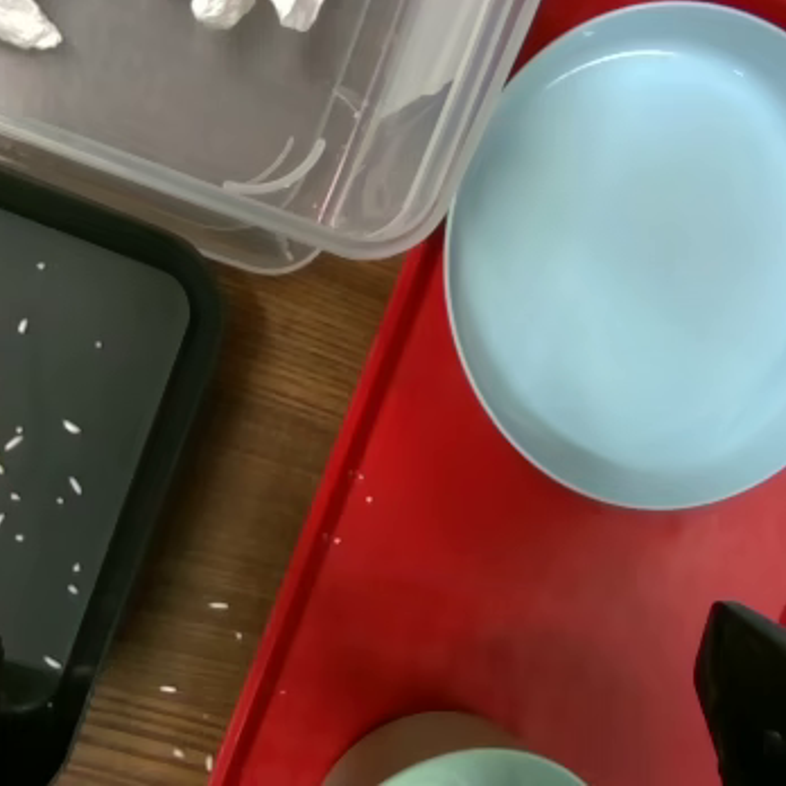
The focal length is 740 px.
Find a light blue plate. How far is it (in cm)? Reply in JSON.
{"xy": [671, 217], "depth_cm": 28.6}
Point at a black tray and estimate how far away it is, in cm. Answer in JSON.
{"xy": [125, 292], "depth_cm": 24.9}
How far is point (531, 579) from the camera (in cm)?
29.3
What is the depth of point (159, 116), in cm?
24.4
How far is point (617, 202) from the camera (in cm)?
28.0
